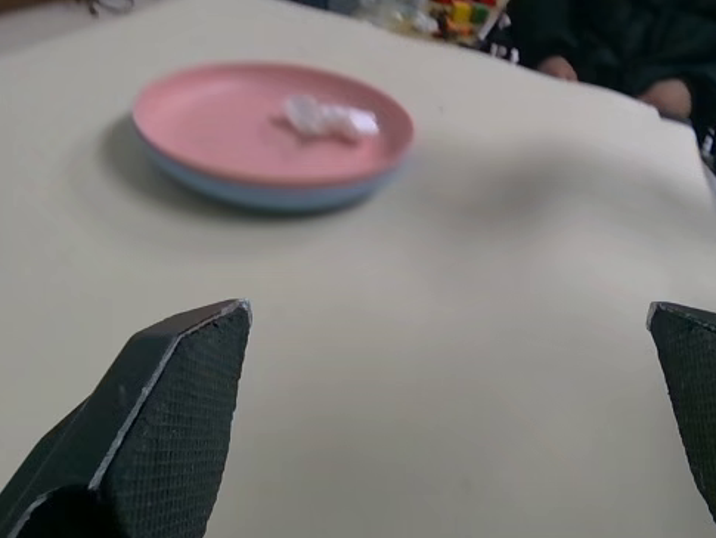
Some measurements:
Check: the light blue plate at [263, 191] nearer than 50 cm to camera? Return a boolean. True
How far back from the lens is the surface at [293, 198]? About 33.7 cm.
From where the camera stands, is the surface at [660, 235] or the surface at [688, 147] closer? The surface at [660, 235].
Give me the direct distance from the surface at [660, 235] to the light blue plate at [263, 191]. About 27.7 cm.
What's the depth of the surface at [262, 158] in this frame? About 38.2 cm.
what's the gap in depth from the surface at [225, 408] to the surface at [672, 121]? About 51.7 cm.
